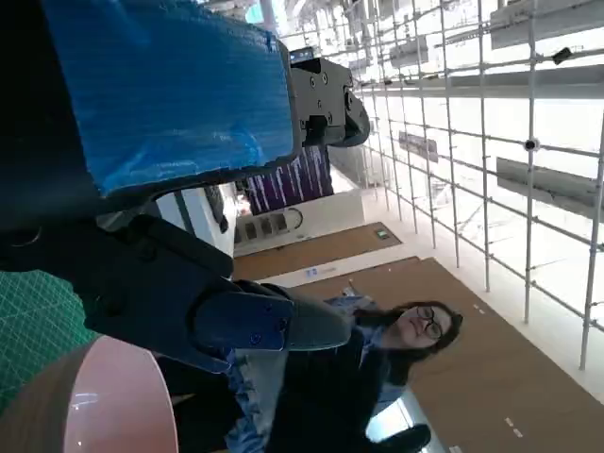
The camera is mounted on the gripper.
- Of the spot at [245, 375] and the spot at [291, 230], which is a longer way from the camera? Reply in plain English.
- Between the spot at [245, 375] and the spot at [291, 230], the more distant from the lens is the spot at [291, 230].
- Distance of the spot at [260, 412] from the lens? No need to be exact. Reply in plain English.
- In this image, the depth of the spot at [260, 412] is roughly 1.1 meters.
- Let me know the depth of the spot at [229, 229]. No need to be exact. Reply in plain English.
- From where the picture was taken, the spot at [229, 229] is about 1.5 meters away.
